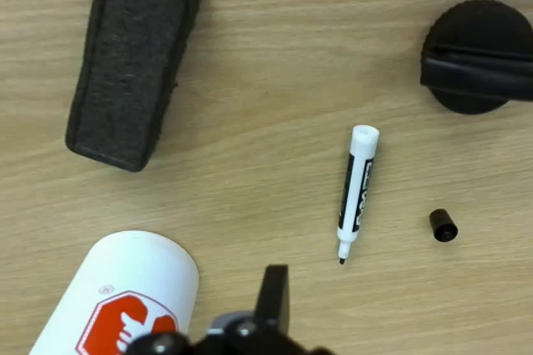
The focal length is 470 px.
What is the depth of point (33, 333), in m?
0.422
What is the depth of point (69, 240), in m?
0.369
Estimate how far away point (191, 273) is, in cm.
37.1
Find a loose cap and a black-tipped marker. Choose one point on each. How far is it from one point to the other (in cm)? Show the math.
Loose cap: at (443, 225), depth ≈ 35.6 cm
Black-tipped marker: at (358, 191), depth ≈ 33.9 cm
Difference in the image plane ≈ 7.1 cm
Depth difference = 35.6 - 33.9 = 1.7 cm
Total distance = √(difference in the image plane² + depth difference²) = √(7.1² + 1.7²) = 7.3 cm
